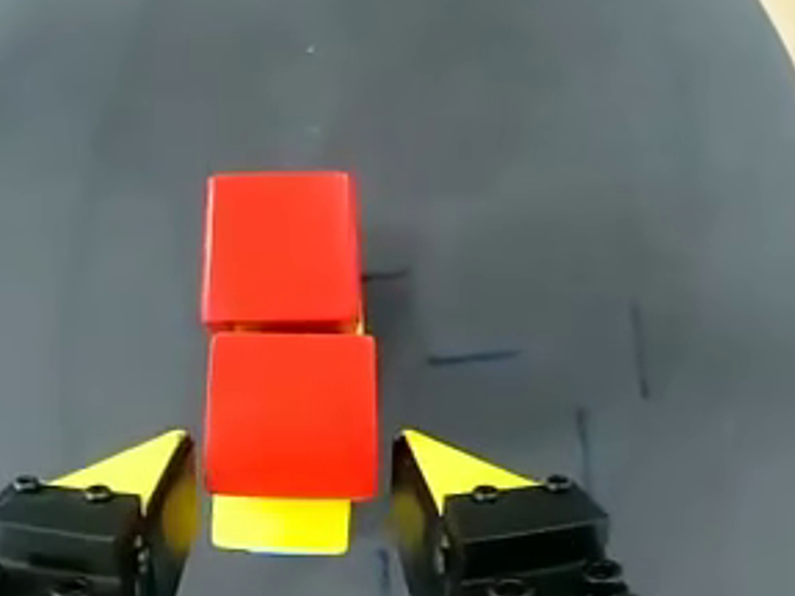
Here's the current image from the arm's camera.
(1) Determine the physical width of the top red cube near column 280, row 233. Roughly is fine.
Solution: about 29 mm
(2) At what distance from the camera does the top red cube near column 280, row 233 appear? Roughly is fine.
Solution: about 112 mm
